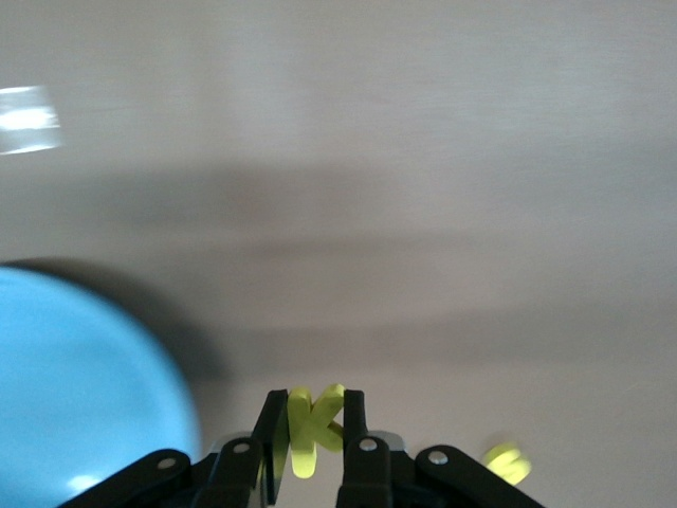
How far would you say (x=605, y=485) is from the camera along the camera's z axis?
10.30 inches

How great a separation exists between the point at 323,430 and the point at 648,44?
22.7cm

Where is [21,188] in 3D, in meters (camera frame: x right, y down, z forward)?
(-0.167, -0.036, 0.212)

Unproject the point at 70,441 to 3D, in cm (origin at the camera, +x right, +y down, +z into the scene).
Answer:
(-16.6, 11.2, 24.9)

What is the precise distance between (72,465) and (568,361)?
0.309 metres

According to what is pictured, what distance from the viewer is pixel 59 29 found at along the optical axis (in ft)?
0.631

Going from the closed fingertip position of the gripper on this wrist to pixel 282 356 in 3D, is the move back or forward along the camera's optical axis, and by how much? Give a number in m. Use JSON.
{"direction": "forward", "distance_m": 0.074}

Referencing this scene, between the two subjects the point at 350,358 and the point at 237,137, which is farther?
the point at 350,358

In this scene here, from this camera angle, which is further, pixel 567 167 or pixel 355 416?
pixel 567 167

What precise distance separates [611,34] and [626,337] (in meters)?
0.161

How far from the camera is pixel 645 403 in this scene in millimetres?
246

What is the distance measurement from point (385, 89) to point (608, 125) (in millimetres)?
113

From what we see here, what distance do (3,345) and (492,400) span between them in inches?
11.23

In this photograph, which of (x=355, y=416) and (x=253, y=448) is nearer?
(x=253, y=448)

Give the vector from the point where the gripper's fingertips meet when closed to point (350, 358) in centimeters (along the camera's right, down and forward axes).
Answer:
(1.5, -0.4, 7.4)

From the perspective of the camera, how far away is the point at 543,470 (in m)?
0.259

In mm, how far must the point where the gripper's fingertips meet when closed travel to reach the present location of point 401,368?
88

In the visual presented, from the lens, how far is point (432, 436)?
253 millimetres

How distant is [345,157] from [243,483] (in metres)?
0.155

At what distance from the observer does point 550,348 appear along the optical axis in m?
0.236

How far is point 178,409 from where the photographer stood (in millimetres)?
235

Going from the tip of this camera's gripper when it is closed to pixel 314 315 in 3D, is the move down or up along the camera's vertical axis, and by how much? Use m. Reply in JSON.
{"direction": "up", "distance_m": 0.030}

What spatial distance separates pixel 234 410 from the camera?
0.812 ft

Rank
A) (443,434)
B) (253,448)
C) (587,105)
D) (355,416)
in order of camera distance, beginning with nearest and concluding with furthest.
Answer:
1. (253,448)
2. (355,416)
3. (587,105)
4. (443,434)

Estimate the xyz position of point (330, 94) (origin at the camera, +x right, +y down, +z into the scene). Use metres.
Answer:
(-0.006, -0.080, 0.200)

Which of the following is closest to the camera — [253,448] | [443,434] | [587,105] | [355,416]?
[253,448]

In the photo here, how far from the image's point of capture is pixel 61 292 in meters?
0.212
